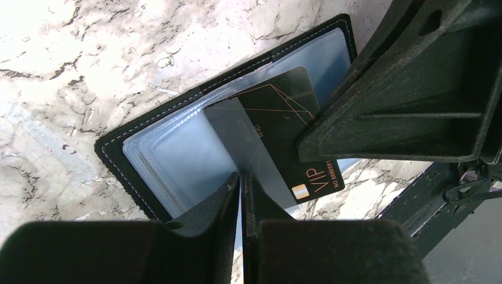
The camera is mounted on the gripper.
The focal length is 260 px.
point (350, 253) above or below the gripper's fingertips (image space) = below
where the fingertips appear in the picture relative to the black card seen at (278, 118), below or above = below
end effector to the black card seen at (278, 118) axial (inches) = 0.6
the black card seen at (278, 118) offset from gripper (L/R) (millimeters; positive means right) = 20
